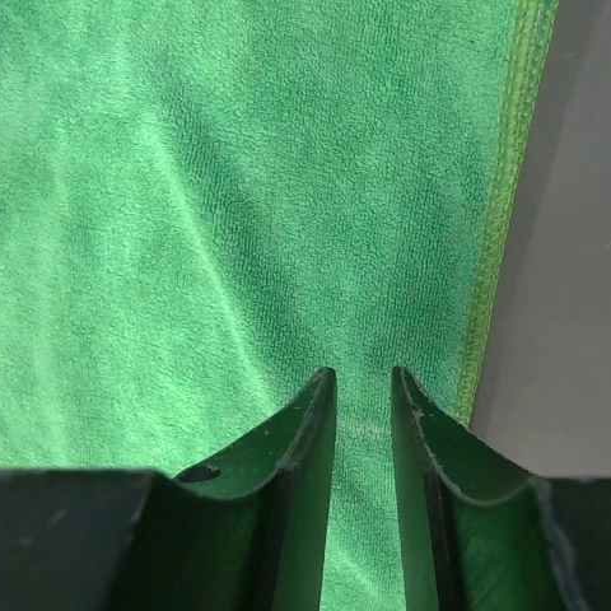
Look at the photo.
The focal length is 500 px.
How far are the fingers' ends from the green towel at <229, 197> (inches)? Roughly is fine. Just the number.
3
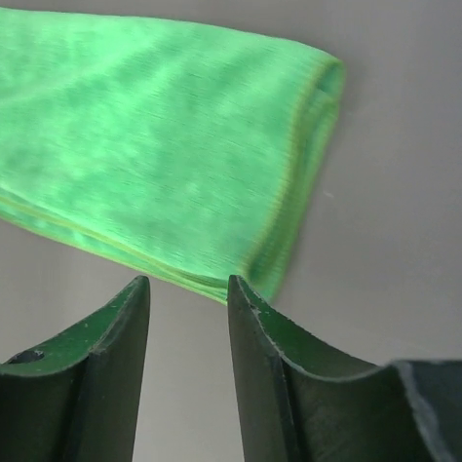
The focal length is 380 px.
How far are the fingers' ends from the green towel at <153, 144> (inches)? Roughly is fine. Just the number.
5
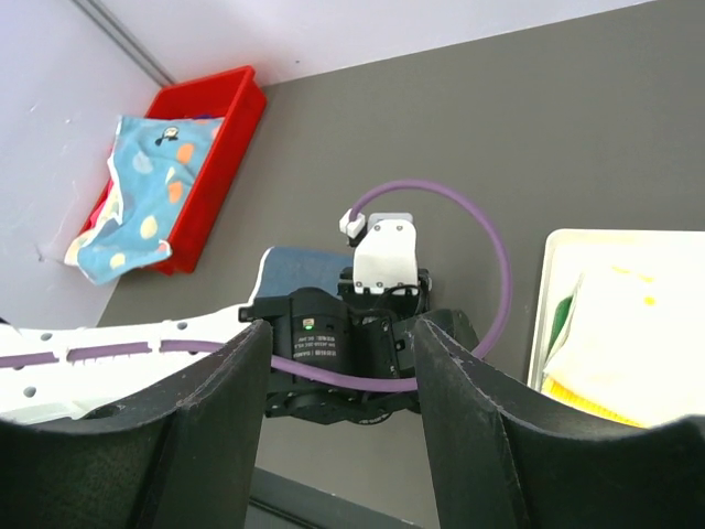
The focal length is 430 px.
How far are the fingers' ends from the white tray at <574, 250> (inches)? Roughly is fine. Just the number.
15
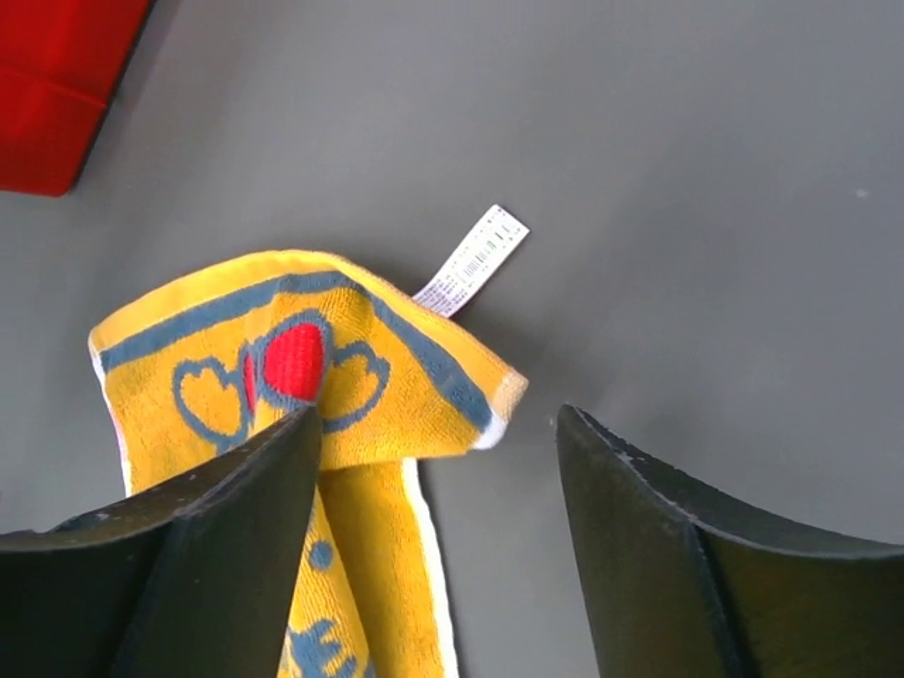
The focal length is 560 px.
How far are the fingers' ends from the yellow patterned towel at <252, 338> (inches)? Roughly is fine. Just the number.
4
